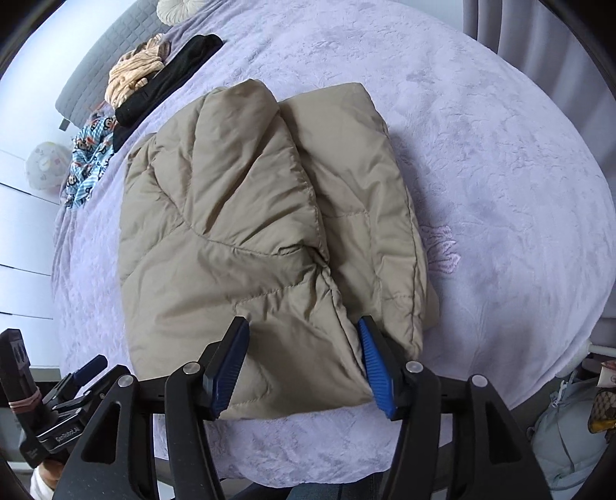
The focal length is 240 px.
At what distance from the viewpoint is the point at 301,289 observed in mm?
123

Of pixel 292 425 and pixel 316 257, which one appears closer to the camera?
pixel 316 257

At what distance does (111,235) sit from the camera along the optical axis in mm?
418

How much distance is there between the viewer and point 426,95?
0.211 meters

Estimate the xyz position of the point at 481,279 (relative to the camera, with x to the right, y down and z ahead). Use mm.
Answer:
(163, 16, 167)

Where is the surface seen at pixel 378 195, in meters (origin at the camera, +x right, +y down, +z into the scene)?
(0.045, -0.039, 0.129)

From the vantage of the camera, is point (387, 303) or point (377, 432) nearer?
point (387, 303)

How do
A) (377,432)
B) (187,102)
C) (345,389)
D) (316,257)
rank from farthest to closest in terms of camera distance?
(187,102) > (377,432) > (316,257) > (345,389)

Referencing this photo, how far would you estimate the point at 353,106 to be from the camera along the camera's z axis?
0.144 metres

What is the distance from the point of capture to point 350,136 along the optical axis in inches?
5.48

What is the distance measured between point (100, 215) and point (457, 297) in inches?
31.26

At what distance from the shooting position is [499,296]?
157mm

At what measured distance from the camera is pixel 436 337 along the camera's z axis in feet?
0.569

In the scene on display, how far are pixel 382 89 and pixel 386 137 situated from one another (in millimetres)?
180

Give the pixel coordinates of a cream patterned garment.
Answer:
(134, 77)

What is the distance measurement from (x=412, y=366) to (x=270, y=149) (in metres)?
0.142

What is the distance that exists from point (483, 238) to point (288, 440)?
10.16 inches

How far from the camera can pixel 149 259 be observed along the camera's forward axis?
0.504 ft
